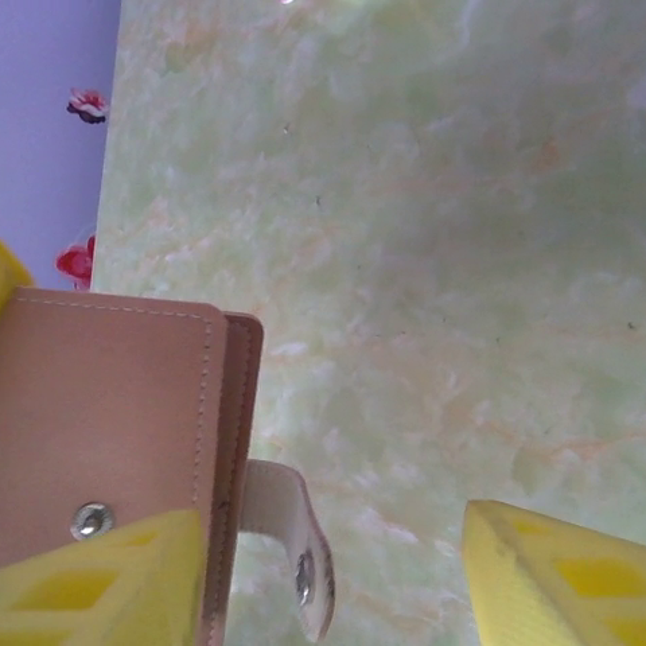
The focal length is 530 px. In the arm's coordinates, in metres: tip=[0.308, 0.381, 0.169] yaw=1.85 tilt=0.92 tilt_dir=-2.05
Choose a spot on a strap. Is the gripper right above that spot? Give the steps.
Strap: at (275, 510)
Going straight down, the gripper lands at: (605, 453)
Offset right in the picture ≈ -0.048 m
Offset up in the picture ≈ -0.006 m
Picture right, in the arm's axes = (cos(yaw), sin(yaw)) = (cos(1.85), sin(1.85)) = (-0.276, 0.961)
Picture up, in the arm's axes = (-sin(yaw), cos(yaw)) = (-0.961, -0.276)
Move = offset right × picture right + offset up × picture up = -0.048 × (-0.276, 0.961) + (-0.006) × (-0.961, -0.276) = (0.019, -0.044) m
Target = tip + move = (0.308, 0.381) + (0.019, -0.044) = (0.327, 0.337) m
Distance to move = √(0.019² + (-0.044)²) = 0.048 m
Lined up (within 0.02 m)? 0.048 ≥ 0.02, so no
